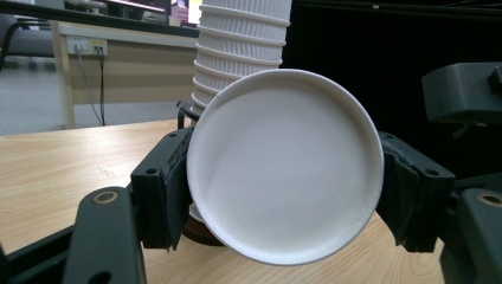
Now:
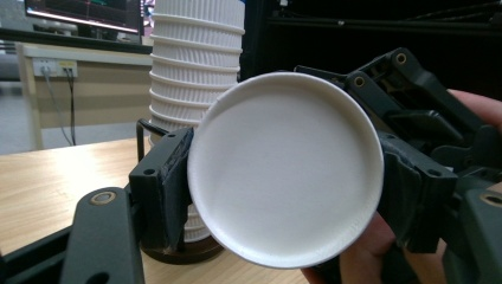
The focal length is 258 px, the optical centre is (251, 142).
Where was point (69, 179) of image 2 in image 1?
[108, 157]
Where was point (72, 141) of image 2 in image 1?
[102, 118]
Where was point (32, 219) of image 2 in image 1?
[80, 193]
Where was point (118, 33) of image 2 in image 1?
[145, 12]
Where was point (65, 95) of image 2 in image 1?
[96, 73]
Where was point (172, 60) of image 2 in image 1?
[218, 52]
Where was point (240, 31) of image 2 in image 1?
[286, 23]
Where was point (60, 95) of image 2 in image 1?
[92, 73]
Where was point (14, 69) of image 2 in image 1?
[48, 45]
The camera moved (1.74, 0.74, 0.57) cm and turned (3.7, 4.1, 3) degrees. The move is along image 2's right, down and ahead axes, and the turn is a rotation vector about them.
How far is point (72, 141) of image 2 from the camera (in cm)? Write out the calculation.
Match in image 1: (102, 118)
Lens distortion: small
With the camera's turn undone = (102, 118) rotated by (-3.7, -4.1, -3) degrees = (76, 143)
Parallax in x = 76 - 72 = 4 px, too small to triangulate
Estimated depth ≈ 138.0 cm
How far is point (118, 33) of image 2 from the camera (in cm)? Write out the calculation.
Match in image 1: (145, 12)
Lens distortion: small
With the camera's turn undone = (145, 12) rotated by (-3.7, -4.1, -3) degrees = (120, 35)
Parallax in x = 120 - 118 = 2 px, too small to triangulate
Estimated depth ≈ 170.3 cm
